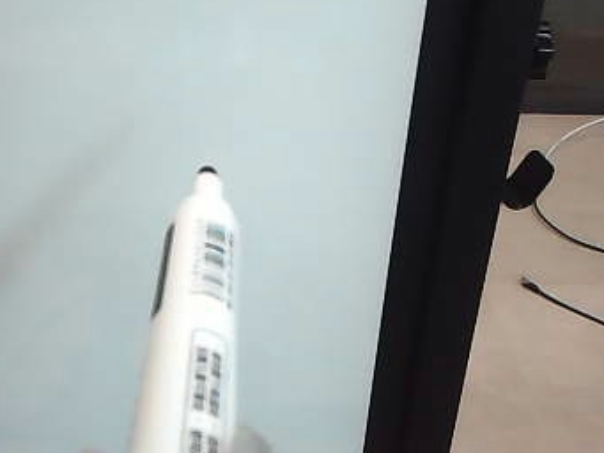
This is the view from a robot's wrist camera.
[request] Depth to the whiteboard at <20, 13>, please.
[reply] 271 mm
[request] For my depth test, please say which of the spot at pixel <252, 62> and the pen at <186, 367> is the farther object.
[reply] the spot at pixel <252, 62>
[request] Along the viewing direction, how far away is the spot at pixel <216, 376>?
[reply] 114 mm
